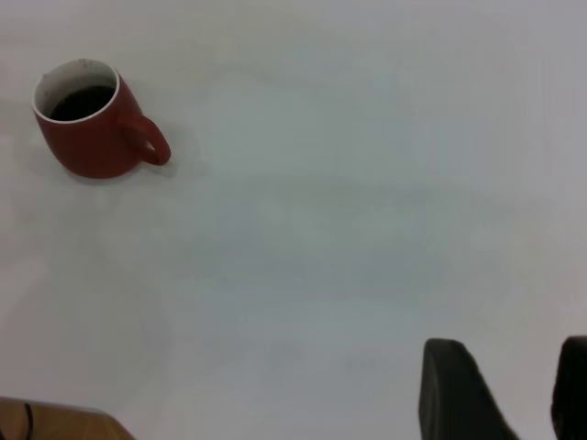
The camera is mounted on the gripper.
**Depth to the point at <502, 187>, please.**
57.3 cm from the camera.

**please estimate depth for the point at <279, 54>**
The point at <279, 54> sits about 67.3 cm away.

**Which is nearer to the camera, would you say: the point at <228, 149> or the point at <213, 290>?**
The point at <213, 290> is closer to the camera.

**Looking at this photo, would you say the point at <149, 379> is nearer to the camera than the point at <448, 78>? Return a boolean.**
True

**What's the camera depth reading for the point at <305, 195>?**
56.8 cm or so.

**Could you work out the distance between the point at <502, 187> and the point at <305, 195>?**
I'd say 20.0 cm.

